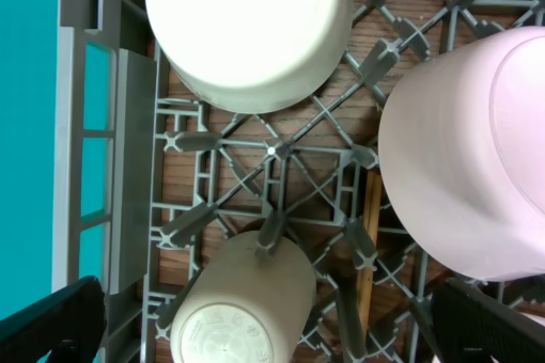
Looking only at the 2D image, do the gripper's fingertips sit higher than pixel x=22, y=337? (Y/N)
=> Y.
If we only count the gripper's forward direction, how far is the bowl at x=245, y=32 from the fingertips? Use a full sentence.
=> Along the tool axis, the bowl at x=245, y=32 sits beyond the tool tip by 11.0 centimetres.
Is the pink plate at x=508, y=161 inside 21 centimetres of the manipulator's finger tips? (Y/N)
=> Y
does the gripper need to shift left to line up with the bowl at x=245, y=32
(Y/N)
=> Y
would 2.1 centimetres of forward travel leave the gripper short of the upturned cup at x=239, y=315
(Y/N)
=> Y
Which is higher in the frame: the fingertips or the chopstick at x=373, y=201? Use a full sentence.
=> The chopstick at x=373, y=201 is higher in the frame.
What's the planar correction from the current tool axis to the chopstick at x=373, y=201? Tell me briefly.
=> You'd move 7.0 centimetres to the right and 4.5 centimetres down.
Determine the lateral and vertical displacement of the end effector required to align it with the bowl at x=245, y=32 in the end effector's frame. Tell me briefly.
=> Go 1.2 centimetres to the left and 6.2 centimetres up.
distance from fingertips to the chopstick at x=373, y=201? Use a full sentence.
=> Distance from the claw tips to the chopstick at x=373, y=201 is estimated at 15.6 centimetres.
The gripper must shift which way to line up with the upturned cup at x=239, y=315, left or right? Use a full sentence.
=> The upturned cup at x=239, y=315 is positioned to the gripper's left.
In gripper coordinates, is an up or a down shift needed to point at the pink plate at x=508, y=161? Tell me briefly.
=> Shift up.
